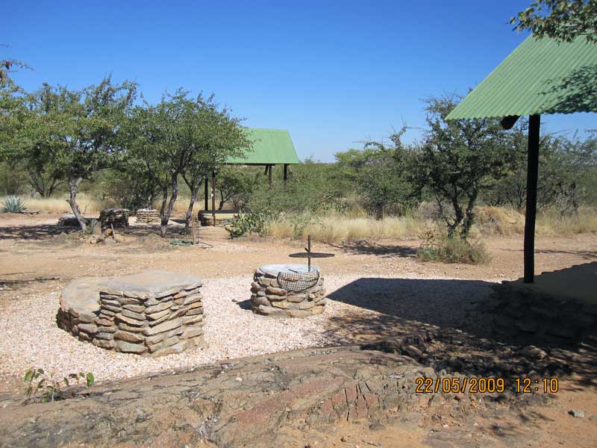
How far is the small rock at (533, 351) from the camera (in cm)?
541.4
